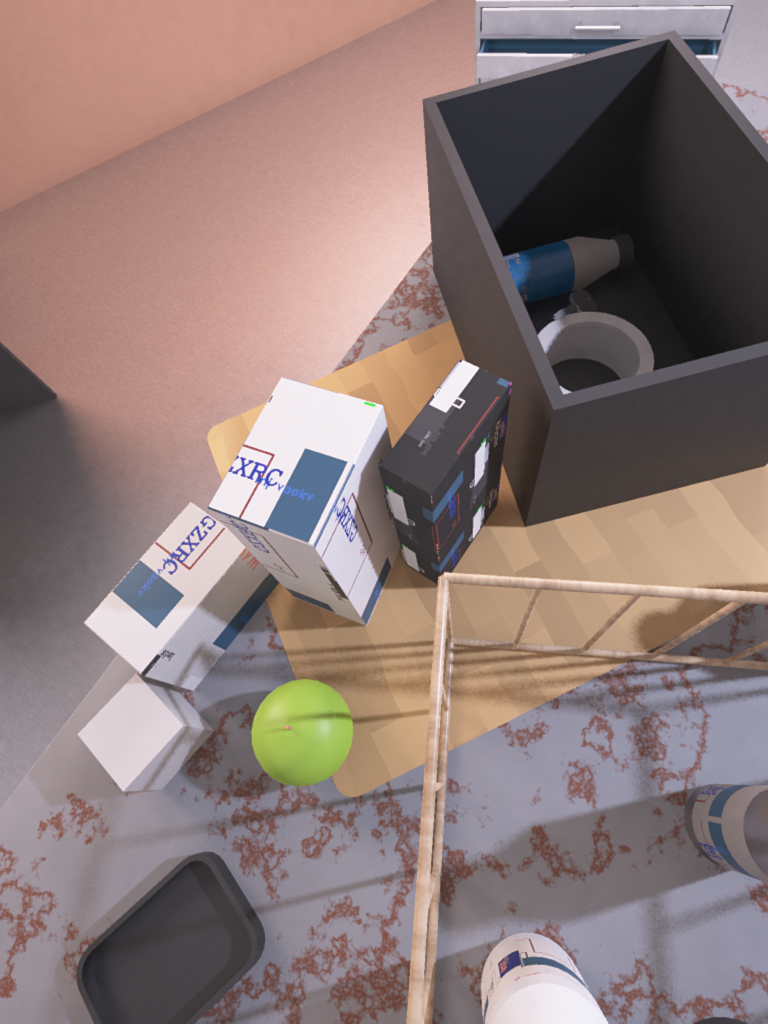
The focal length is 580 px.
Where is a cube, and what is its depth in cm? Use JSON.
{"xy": [145, 734], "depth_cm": 39.4}
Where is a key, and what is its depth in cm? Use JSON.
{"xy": [578, 304], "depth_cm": 50.3}
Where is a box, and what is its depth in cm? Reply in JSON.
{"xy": [448, 469], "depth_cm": 31.6}
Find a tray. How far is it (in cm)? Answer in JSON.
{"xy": [173, 949], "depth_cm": 38.4}
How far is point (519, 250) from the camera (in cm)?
59.4
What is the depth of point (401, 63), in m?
2.333
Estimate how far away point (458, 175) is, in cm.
41.0
